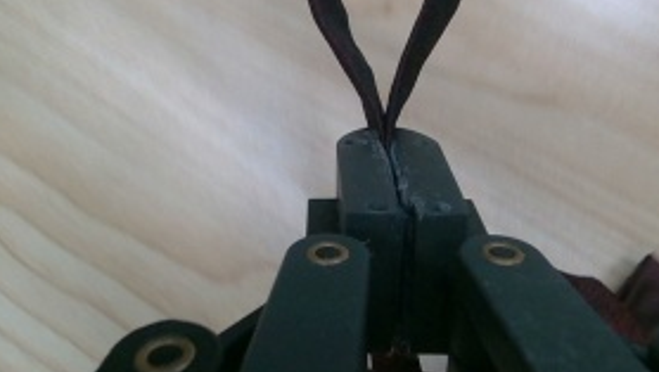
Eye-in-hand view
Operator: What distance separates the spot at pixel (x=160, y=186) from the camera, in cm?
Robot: around 16.0 centimeters
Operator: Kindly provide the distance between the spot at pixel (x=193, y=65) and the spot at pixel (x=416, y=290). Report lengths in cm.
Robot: around 12.0 centimeters
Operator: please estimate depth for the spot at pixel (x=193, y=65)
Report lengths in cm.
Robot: around 17.1 centimeters
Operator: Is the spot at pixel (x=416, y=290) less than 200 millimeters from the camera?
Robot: yes
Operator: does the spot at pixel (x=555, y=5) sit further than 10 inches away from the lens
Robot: no
